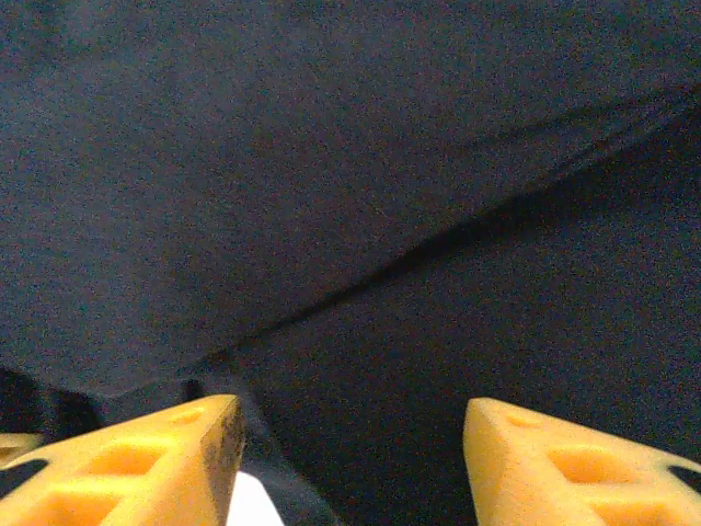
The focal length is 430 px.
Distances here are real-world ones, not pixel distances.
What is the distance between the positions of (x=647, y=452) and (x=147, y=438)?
81 mm

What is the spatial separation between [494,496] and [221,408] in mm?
52

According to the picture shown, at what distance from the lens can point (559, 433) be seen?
73 millimetres

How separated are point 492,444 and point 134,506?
0.057 m

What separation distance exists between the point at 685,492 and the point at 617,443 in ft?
0.041

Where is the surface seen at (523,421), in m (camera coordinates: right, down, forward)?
(0.032, 0.029, 0.079)

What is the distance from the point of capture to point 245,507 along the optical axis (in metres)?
0.149

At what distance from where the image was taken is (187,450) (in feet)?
0.221

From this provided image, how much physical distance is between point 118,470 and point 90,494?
0.046ft

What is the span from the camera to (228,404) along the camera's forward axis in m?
0.085

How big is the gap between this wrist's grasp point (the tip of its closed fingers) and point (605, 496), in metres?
0.049

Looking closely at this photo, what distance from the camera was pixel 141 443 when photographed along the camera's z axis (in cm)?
7.1

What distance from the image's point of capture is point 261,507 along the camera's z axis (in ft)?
0.484

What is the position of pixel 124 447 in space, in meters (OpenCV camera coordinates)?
(-0.037, 0.031, 0.071)

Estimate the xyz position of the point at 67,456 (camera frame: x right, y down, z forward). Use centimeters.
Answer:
(-4.3, 3.0, 6.5)

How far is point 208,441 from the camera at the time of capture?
7.4 centimetres

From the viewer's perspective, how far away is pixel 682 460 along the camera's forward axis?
6.6cm

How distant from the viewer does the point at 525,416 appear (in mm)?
80
